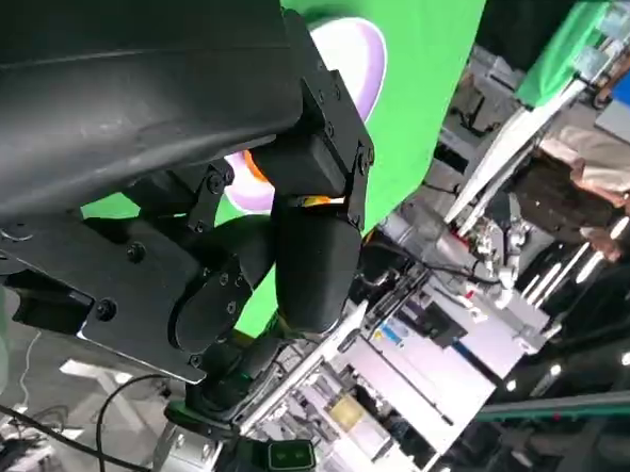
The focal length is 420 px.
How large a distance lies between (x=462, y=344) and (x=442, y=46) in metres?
3.192

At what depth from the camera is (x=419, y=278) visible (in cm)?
335.4

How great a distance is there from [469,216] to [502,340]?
1.221 metres

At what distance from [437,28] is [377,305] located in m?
3.013

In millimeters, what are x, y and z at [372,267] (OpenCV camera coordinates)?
(428, 240, 3141)

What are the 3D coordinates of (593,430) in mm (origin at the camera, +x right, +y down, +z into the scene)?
(2011, 1417, 3011)

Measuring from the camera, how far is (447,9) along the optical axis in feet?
1.572

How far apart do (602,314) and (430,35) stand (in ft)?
14.590

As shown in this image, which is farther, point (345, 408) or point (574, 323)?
point (574, 323)

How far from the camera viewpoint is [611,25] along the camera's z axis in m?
0.806

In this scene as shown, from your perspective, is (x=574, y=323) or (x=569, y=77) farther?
(x=574, y=323)

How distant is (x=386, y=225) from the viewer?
2.761 m

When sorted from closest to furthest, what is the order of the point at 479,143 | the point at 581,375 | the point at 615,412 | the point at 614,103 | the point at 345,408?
the point at 614,103 → the point at 479,143 → the point at 345,408 → the point at 615,412 → the point at 581,375

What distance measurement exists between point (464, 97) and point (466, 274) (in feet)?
4.322

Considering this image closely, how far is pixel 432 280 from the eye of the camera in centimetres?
338.6

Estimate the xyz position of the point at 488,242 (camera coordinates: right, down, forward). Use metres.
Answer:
(1.184, 0.044, 2.870)

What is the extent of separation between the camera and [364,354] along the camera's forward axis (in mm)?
3420

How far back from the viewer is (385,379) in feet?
11.059

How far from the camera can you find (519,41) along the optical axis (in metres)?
0.880

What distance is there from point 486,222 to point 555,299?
1788 millimetres

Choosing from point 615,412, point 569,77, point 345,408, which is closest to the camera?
point 569,77

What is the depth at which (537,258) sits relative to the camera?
3.988m

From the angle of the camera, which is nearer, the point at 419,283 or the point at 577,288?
the point at 419,283
